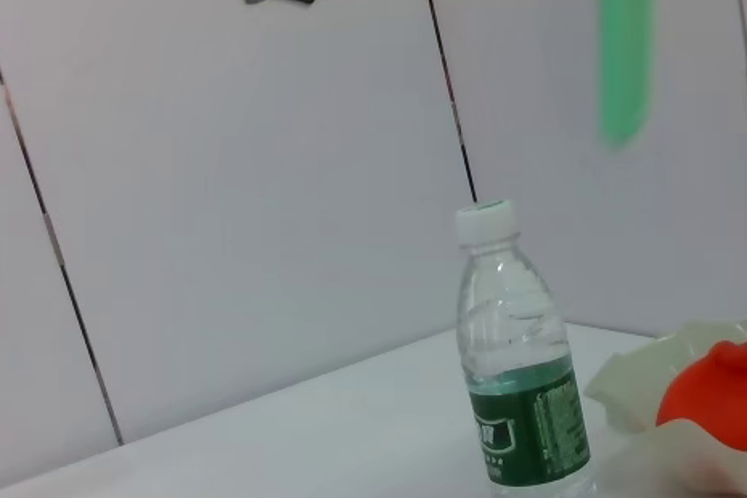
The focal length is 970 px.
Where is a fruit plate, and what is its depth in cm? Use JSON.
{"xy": [628, 386], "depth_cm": 59.2}
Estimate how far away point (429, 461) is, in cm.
66.8
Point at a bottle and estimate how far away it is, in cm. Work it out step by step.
Pixel: (511, 333)
Edge pixels: (464, 375), (570, 353)
Apparent size = √((570 − 464)² + (375 − 353)²) = 108 px
Real size ≈ 5.8 cm
Depth = focal length × real size ÷ apparent size = 970 × 5.8 ÷ 108 = 52.1 cm
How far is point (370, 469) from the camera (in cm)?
67.8
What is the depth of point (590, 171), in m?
0.848
